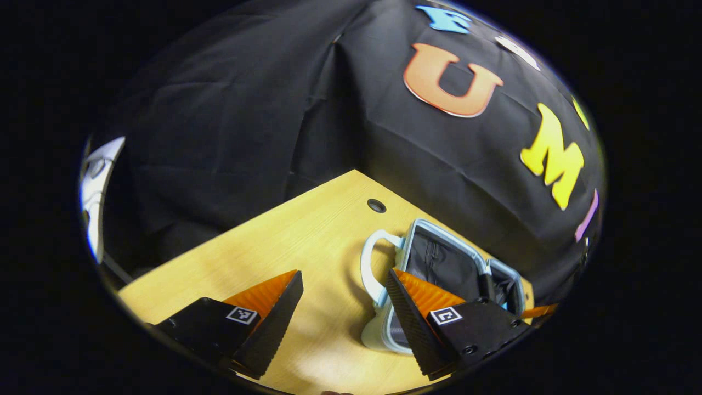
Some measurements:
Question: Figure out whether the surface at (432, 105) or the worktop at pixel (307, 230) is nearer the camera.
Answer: The worktop at pixel (307, 230) sits closer.

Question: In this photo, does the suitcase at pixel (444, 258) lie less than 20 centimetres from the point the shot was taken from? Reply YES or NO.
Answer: NO

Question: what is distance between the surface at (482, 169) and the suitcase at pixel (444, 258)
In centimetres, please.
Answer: My estimate is 32.6 centimetres.

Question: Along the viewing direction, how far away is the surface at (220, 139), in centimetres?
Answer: The surface at (220, 139) sits about 41.8 centimetres away.

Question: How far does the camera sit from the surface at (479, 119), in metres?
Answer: Its depth is about 0.346 metres.

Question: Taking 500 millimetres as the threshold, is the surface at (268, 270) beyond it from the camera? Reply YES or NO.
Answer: NO

